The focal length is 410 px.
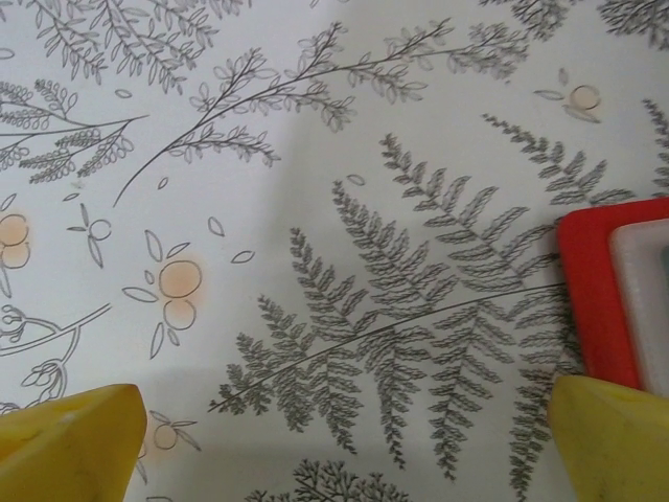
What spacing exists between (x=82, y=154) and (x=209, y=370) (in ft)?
0.26

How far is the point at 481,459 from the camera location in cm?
10.2

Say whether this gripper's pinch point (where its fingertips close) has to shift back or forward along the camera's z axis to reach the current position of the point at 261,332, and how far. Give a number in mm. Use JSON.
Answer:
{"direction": "forward", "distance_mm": 19}

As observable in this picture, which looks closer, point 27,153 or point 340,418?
point 340,418

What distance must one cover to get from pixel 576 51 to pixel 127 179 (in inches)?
5.43

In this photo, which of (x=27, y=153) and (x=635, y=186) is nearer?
(x=635, y=186)

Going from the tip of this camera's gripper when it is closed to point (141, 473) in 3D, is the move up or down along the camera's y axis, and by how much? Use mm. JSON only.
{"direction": "down", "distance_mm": 26}

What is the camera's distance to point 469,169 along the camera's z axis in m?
0.11

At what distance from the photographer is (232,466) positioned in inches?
4.27

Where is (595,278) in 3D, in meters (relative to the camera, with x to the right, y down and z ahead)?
(0.063, 0.007, 0.100)

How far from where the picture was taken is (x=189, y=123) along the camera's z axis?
0.409 feet

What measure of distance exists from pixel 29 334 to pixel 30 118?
0.07m

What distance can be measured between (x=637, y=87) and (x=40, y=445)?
0.524 ft

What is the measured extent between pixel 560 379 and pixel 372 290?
4.9 cm

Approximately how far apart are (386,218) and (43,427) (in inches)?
3.47

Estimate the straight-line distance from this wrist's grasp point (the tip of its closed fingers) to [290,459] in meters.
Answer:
0.03

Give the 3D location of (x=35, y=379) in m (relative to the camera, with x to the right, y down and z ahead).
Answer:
(-0.089, 0.037, 0.118)

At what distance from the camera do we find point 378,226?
0.11 meters

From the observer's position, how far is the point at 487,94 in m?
0.12

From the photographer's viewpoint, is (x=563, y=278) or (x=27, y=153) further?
(x=27, y=153)

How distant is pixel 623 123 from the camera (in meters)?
0.11

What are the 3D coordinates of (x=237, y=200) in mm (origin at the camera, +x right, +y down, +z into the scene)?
(-29, -15, 119)

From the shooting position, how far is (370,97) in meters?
0.12

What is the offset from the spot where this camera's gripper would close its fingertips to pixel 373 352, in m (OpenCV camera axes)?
(0.008, -0.007, 0.015)

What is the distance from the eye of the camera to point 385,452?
0.10 metres
